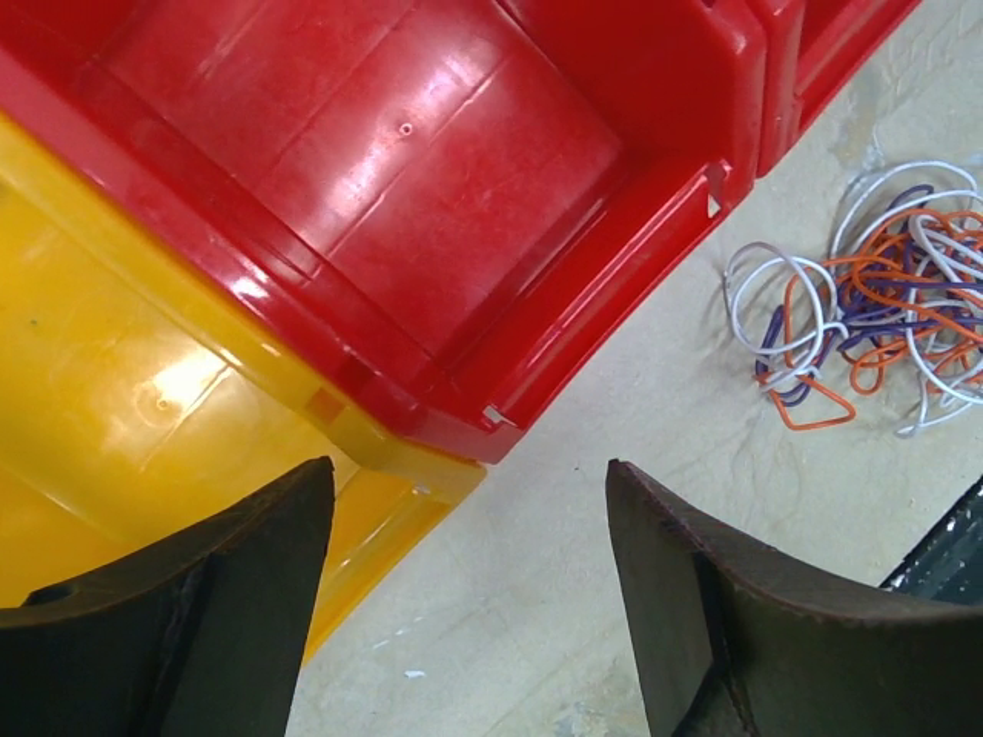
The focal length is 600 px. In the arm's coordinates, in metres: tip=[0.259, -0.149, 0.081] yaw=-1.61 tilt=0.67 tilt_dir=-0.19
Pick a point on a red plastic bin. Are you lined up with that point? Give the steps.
Red plastic bin: pixel (438, 191)
Spot straight below the gripper: (464, 455)
Gap right in the image ≈ -0.005 m
Gap up in the image ≈ 0.074 m
Image right, in the arm's axes = (cos(yaw), sin(yaw)) = (cos(-1.61), sin(-1.61)) = (-0.039, -0.999)
Image up, in the arm's axes = (-sin(yaw), cos(yaw)) = (0.999, -0.039)
Move = gap right × image right + gap up × image up = -0.005 × (-0.039, -0.999) + 0.074 × (0.999, -0.039) = (0.074, 0.002) m
New position = tip + move = (0.259, -0.149) + (0.074, 0.002) = (0.333, -0.147) m
Distance to move = √(0.074² + 0.002²) = 0.074 m
Lined up (within 0.02 m)? 0.074 ≥ 0.02, so no
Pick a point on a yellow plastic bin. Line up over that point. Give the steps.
Yellow plastic bin: pixel (155, 407)
Spot straight below the gripper: (464, 455)
Gap right in the image ≈ -0.099 m
Gap up in the image ≈ 0.002 m
Image right, in the arm's axes = (cos(yaw), sin(yaw)) = (cos(-1.61), sin(-1.61)) = (-0.039, -0.999)
Image up, in the arm's axes = (-sin(yaw), cos(yaw)) = (0.999, -0.039)
Move = gap right × image right + gap up × image up = -0.099 × (-0.039, -0.999) + 0.002 × (0.999, -0.039) = (0.006, 0.099) m
New position = tip + move = (0.259, -0.149) + (0.006, 0.099) = (0.265, -0.050) m
Distance to move = √(0.006² + 0.099²) = 0.099 m
Already lined up (within 0.02 m)? 0.099 ≥ 0.02, so no
